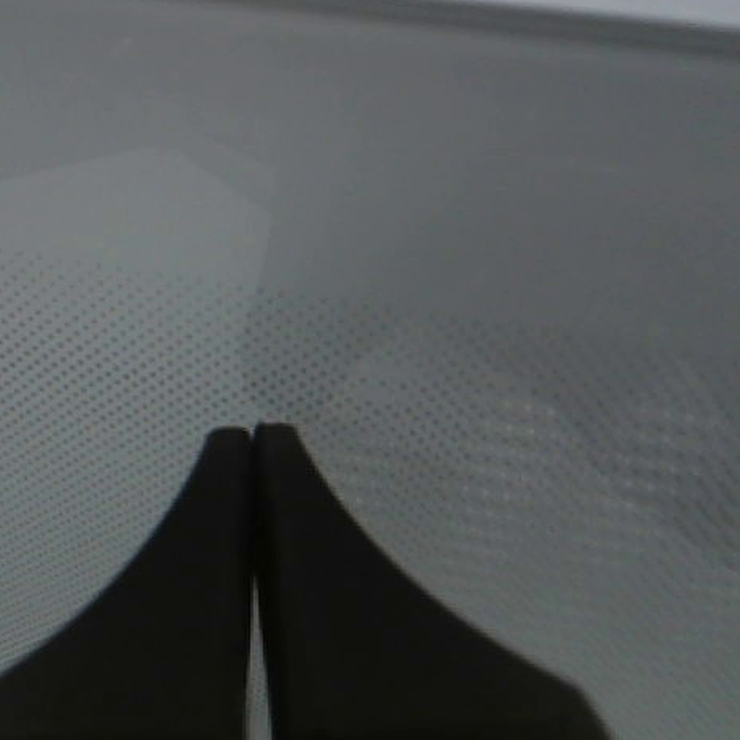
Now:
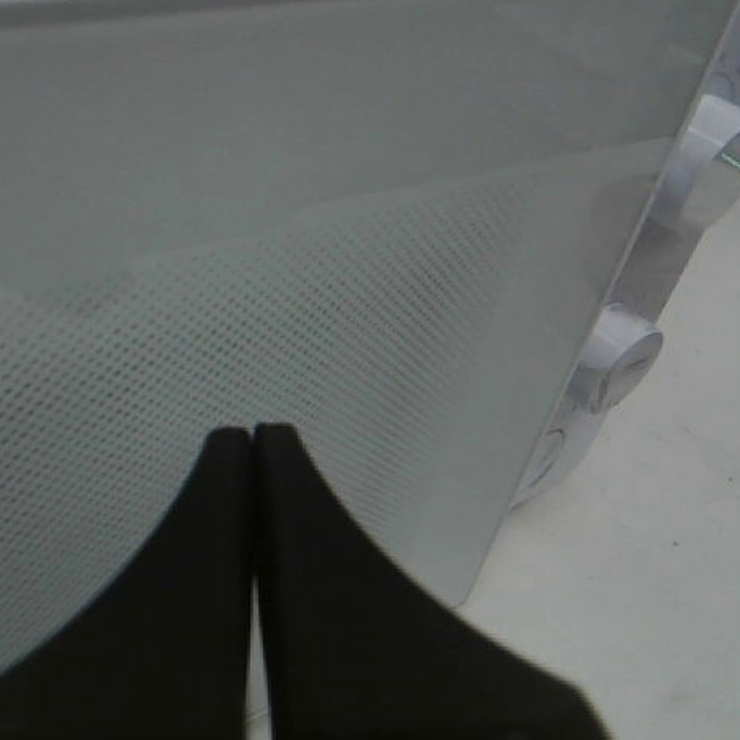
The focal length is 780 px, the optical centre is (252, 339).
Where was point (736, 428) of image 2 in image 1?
out of view
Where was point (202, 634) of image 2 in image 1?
on the gripper
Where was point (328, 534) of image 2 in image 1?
on the gripper
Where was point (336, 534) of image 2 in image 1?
on the gripper
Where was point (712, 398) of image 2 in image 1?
out of view
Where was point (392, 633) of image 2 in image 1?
on the gripper
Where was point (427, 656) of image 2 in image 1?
on the gripper
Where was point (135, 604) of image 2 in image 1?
on the gripper
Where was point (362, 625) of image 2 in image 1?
on the gripper
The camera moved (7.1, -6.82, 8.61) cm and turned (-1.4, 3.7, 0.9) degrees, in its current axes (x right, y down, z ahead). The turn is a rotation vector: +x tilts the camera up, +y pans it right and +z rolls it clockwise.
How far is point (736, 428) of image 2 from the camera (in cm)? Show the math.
Same point in image 1: out of view, so can't triangulate
Depth by eye ≈ 44.0 cm
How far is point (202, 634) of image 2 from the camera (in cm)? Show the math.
Same point in image 1: it moves with the camera, so can't triangulate
Depth by eye ≈ 6.7 cm
